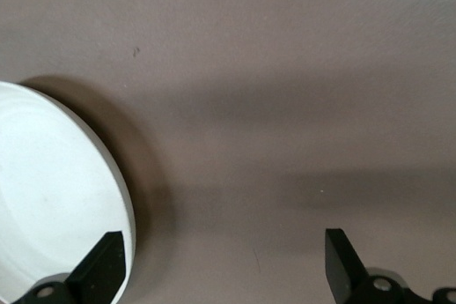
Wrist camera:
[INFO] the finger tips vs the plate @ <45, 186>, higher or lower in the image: lower
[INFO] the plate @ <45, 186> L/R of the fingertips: left
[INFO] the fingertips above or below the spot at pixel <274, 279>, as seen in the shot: above
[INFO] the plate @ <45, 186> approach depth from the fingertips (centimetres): 11.0
